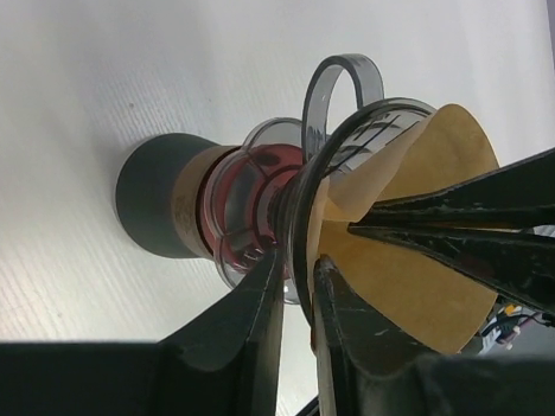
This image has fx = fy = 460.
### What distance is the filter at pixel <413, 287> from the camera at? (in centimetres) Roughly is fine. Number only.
17

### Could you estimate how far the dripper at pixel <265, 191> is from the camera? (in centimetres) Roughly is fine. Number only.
22

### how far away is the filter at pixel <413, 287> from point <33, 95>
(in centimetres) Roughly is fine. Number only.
25

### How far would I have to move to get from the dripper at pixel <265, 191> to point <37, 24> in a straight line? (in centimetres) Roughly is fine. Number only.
18

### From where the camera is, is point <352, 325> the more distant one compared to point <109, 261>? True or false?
false

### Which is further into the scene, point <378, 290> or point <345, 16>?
point <345, 16>

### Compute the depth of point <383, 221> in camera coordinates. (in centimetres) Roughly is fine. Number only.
16

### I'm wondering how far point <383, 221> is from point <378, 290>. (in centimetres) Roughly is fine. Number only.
3

